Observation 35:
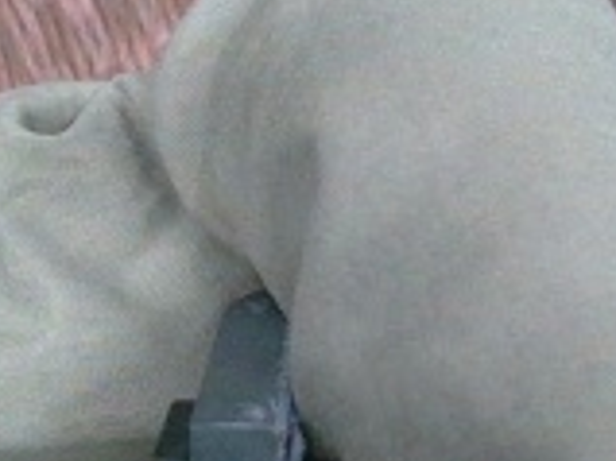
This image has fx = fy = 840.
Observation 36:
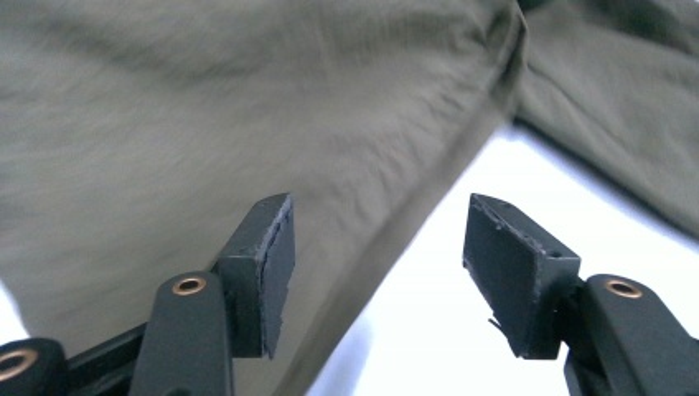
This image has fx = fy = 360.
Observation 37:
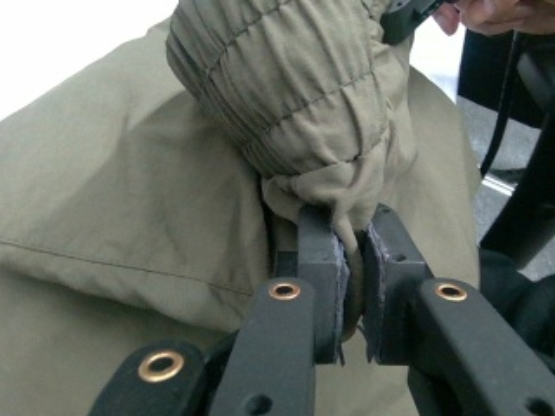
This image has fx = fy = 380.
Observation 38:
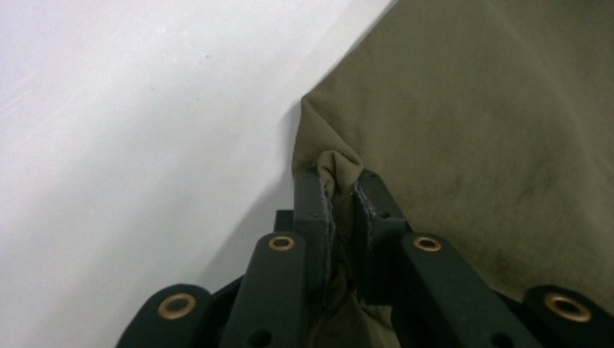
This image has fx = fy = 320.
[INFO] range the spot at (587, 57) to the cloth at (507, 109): 2.4 inches
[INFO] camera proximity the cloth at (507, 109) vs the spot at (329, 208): the spot at (329, 208)
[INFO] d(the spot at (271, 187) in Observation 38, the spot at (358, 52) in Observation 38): 2.6 inches
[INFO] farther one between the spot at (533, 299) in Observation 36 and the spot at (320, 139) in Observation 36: the spot at (320, 139) in Observation 36
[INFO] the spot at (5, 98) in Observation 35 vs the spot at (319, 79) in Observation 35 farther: the spot at (5, 98) in Observation 35
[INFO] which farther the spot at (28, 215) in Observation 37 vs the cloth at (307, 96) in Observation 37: the spot at (28, 215) in Observation 37
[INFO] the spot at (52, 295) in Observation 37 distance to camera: 6.1 inches
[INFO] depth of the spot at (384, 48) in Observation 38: 5.0 inches
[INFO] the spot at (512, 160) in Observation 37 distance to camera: 54.6 inches
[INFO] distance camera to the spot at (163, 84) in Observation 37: 9.0 inches
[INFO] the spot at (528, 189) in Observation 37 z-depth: 14.7 inches
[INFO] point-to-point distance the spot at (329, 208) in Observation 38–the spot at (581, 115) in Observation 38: 4.8 inches
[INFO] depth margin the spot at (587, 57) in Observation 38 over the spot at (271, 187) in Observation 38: 1.1 inches
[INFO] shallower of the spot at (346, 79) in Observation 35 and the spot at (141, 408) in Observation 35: the spot at (346, 79) in Observation 35
